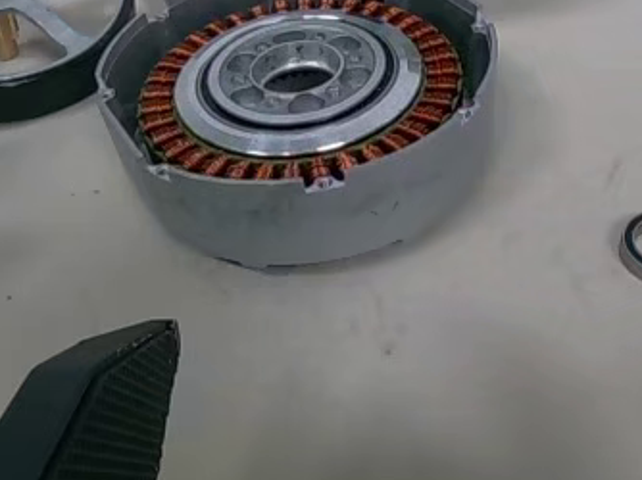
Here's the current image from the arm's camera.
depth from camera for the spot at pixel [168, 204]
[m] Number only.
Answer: 0.169
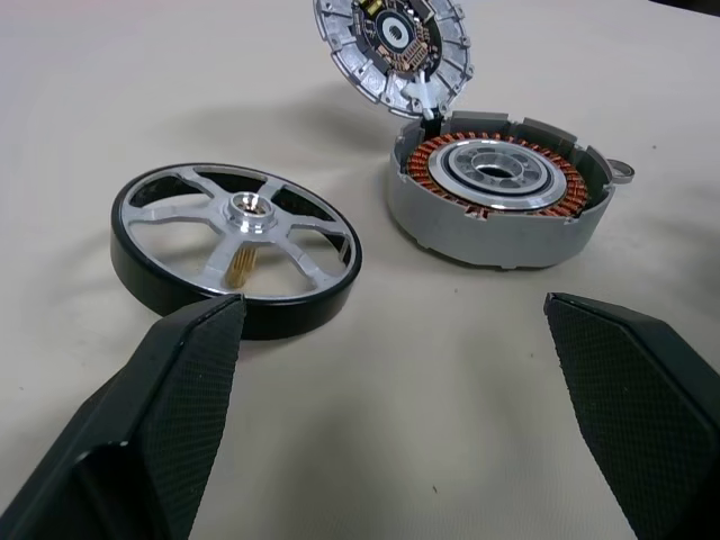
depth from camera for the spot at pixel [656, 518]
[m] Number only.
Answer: 0.067
